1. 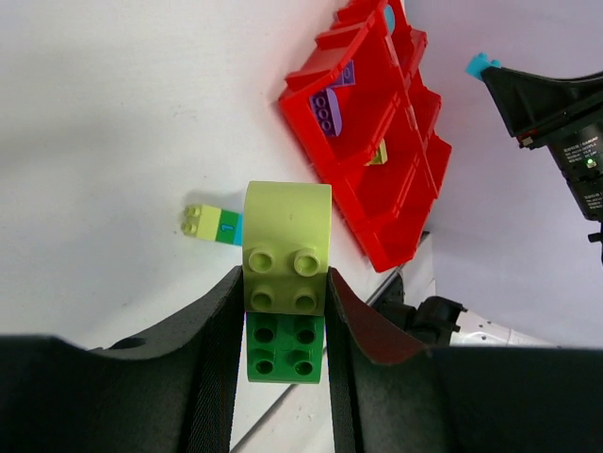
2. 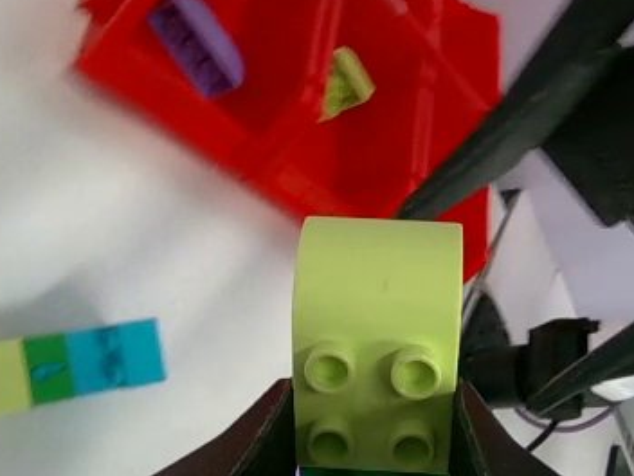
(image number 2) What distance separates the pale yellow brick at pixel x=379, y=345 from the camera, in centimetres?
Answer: 12.6cm
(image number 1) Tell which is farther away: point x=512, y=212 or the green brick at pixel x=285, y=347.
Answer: point x=512, y=212
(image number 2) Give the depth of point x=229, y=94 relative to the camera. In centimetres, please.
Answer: 49.4cm
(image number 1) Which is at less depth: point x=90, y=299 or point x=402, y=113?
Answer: point x=90, y=299
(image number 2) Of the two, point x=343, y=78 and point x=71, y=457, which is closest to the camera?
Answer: point x=71, y=457
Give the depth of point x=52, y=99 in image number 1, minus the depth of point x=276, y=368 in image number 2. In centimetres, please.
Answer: -23.3cm
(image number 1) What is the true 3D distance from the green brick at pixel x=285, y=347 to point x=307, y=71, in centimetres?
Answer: 37.2cm
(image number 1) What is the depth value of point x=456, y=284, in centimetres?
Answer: 91.3cm
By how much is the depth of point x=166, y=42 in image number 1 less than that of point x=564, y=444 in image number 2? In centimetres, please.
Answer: 54.8cm
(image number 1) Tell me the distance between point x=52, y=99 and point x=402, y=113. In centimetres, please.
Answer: 45.3cm
